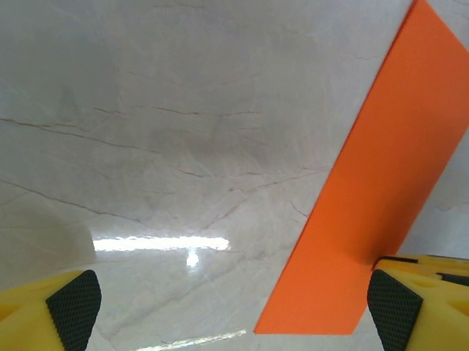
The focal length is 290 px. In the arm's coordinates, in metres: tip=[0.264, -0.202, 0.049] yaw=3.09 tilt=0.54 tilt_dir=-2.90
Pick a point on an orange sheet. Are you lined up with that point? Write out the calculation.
Orange sheet: at (409, 128)
Where the gripper would land: (192, 240)
Offset right in the image ≈ 0.136 m
Offset up in the image ≈ 0.037 m
Image right, in the arm's axes = (cos(yaw), sin(yaw)) = (cos(3.09), sin(3.09)) = (-0.999, 0.052)
Image up, in the arm's axes = (-sin(yaw), cos(yaw)) = (-0.052, -0.999)
Move = offset right × image right + offset up × image up = 0.136 × (-0.999, 0.052) + 0.037 × (-0.052, -0.999) = (-0.138, -0.030) m
New position = tip + move = (0.264, -0.202) + (-0.138, -0.030) = (0.126, -0.232) m
Length of the move = √((-0.138)² + (-0.030)²) = 0.141 m
Lined up (within 0.02 m)? 0.141 ≥ 0.02, so no
